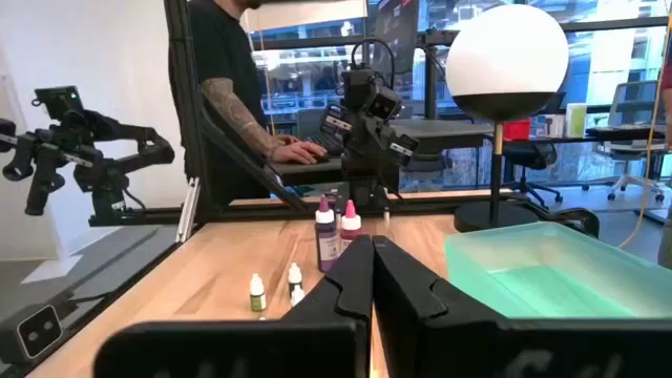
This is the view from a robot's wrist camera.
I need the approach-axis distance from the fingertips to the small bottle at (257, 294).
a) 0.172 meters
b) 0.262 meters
b) 0.262 meters
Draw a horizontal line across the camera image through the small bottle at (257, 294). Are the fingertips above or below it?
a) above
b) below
a) above
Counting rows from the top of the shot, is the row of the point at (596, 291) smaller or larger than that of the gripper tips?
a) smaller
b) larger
b) larger
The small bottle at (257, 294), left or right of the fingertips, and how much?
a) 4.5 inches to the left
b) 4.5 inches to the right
a) 4.5 inches to the left
